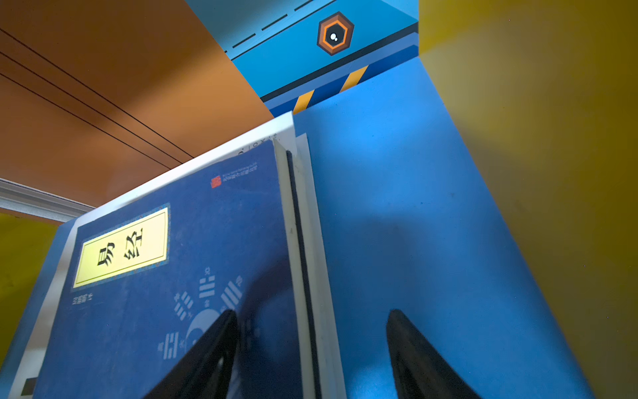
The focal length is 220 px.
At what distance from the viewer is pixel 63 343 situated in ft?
0.470

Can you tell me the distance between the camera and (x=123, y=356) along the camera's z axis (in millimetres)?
118

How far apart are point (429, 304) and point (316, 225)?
0.241 ft

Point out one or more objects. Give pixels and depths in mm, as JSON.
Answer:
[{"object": "blue board", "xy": [396, 242], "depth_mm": 125}]

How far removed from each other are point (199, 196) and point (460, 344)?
0.482 feet

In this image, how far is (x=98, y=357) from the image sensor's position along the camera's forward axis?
0.414ft

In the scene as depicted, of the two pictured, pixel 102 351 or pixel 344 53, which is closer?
pixel 102 351

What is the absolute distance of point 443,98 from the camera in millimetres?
142

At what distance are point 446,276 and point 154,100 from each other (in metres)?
0.421

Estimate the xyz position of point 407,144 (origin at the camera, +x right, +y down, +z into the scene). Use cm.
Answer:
(6.2, -3.0, 14.3)

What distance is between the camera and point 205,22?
258 mm

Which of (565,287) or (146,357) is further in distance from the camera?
(146,357)

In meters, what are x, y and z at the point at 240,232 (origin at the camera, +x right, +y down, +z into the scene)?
(-0.035, 0.017, 0.109)

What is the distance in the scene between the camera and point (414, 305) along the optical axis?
111 mm

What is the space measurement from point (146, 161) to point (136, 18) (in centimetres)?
28.4

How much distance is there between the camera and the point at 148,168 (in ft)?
1.586

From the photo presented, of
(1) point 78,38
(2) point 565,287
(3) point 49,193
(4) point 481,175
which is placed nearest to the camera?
(2) point 565,287

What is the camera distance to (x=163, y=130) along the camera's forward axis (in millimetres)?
394
